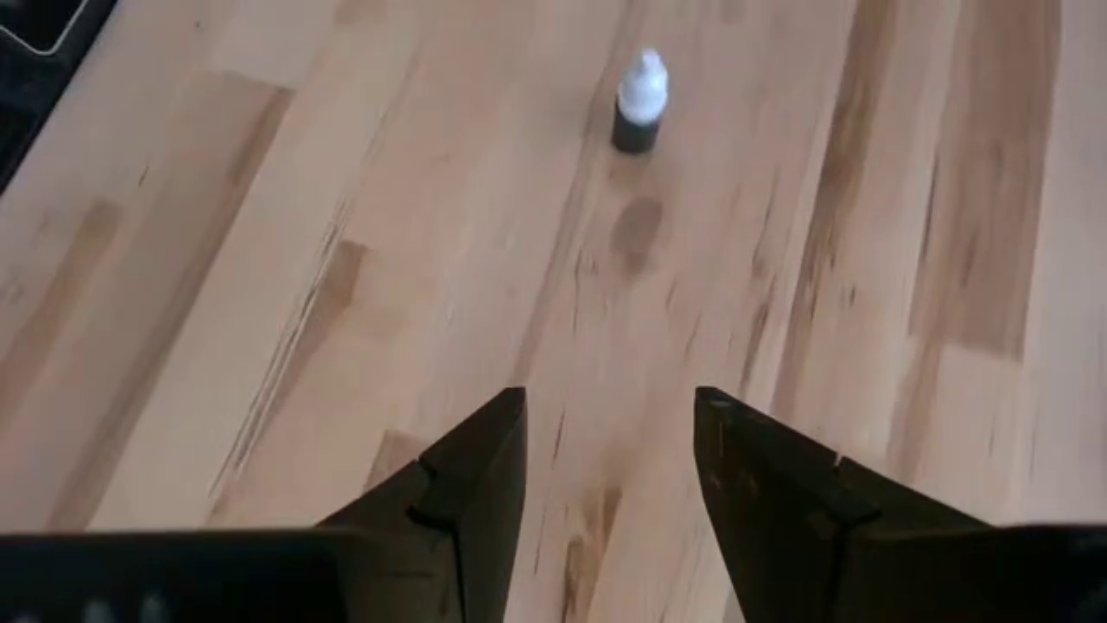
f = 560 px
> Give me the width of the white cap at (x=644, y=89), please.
Approximately 1.7 cm.
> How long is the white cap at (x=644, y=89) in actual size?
Approximately 2.4 cm.
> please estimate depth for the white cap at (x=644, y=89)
Approximately 19.6 cm.
